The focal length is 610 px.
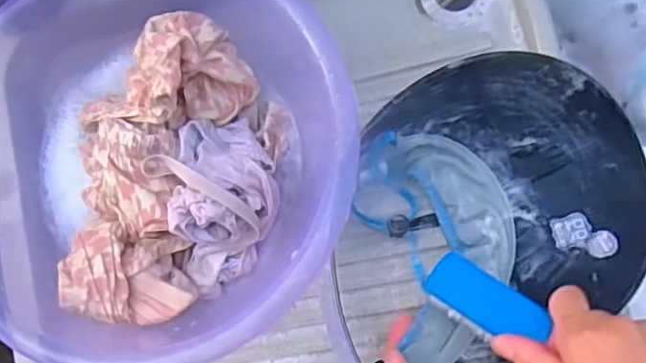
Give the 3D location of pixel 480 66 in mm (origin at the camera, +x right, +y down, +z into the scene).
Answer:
(107, -79, 453)

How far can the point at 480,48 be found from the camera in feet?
1.771

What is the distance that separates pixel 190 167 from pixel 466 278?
0.211 metres

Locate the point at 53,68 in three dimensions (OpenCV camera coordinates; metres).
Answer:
(-0.244, -0.102, 0.532)

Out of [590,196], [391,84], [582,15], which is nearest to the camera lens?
[590,196]

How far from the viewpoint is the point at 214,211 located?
1.444 feet

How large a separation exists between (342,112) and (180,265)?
196 millimetres

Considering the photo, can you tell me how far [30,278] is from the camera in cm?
49.4

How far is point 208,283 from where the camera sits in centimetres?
48.6

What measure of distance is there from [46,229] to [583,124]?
444mm

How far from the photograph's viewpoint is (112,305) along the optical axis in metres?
0.448

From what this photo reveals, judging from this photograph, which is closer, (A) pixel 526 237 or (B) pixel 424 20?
(A) pixel 526 237

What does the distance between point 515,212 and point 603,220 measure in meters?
0.059

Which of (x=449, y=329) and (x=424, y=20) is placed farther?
(x=424, y=20)

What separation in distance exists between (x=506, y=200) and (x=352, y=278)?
133 millimetres

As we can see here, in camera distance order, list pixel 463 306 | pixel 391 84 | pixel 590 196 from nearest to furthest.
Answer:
pixel 463 306
pixel 590 196
pixel 391 84

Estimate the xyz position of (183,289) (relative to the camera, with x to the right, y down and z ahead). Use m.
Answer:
(-0.114, 0.088, 0.475)

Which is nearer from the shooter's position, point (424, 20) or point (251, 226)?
point (251, 226)

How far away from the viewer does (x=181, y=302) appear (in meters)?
0.463

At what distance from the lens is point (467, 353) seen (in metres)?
0.446

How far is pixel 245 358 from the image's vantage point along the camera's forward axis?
0.490 m

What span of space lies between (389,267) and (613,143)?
0.184m

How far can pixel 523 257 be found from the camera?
1.581ft
